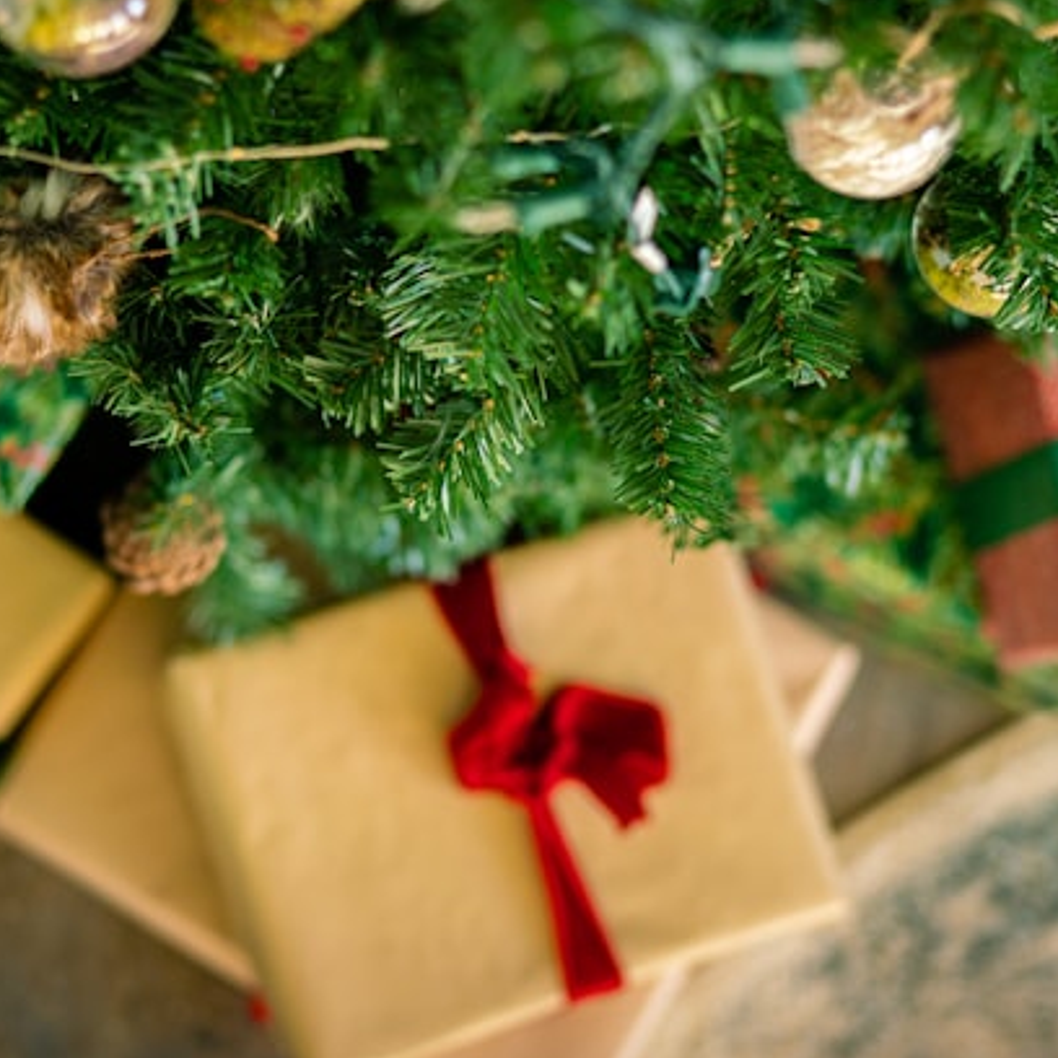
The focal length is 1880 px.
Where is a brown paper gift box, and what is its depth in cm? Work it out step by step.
Position in the image: (169, 885)
Edges: (6, 776), (675, 978)
Size in the image = sqrt((675 - 6)**2 + (978 - 776)**2) = 699 px
True size ~ 31.4 cm
Distance from the camera = focal length * true size / size in the image = 1880 * 31.4 / 699 = 84.5 cm
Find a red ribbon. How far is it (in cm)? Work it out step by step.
Position in the image: (548, 761)
Edges: (481, 558), (621, 984)
Size in the image = sqrt((621 - 481)**2 + (984 - 558)**2) = 448 px
True size ~ 18.8 cm
Distance from the camera = focal length * true size / size in the image = 1880 * 18.8 / 448 = 78.9 cm
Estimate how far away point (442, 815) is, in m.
0.801
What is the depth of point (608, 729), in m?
0.792
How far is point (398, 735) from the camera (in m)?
0.804
